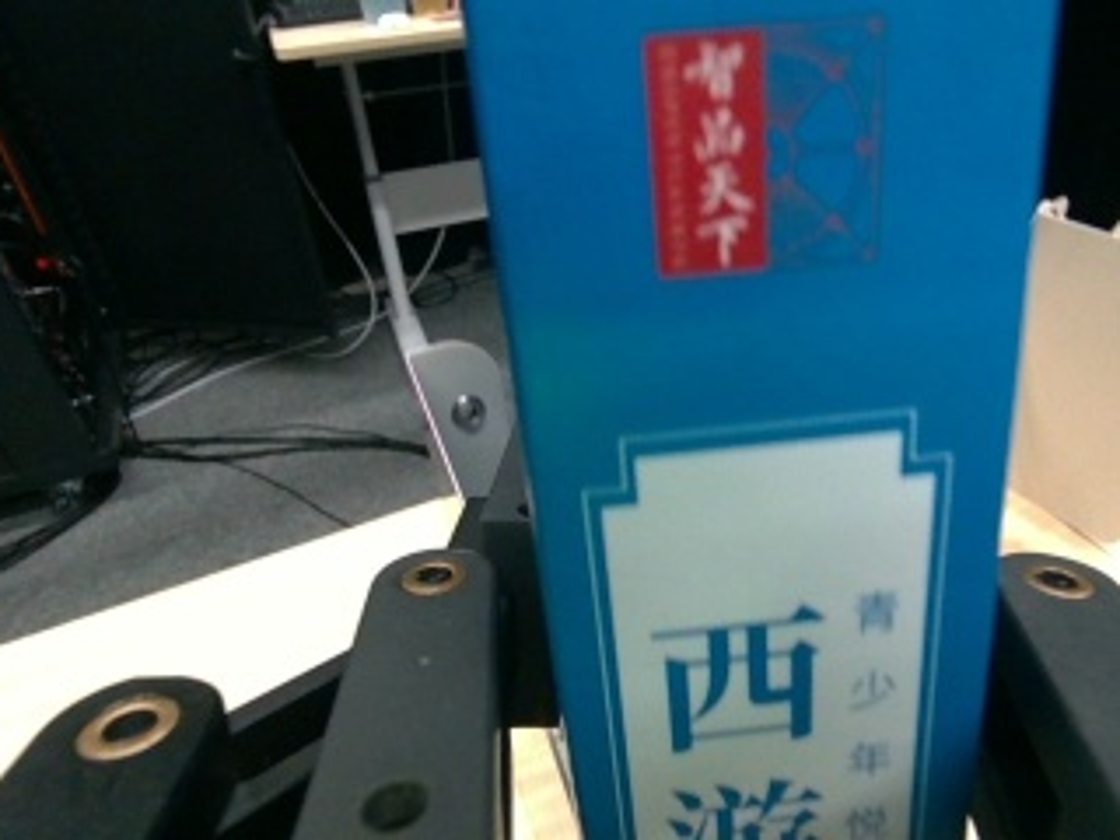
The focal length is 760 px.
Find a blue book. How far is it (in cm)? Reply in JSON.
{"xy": [764, 155], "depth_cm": 4.7}
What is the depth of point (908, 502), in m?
0.057
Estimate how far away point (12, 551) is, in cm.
131.5
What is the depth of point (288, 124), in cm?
168.0
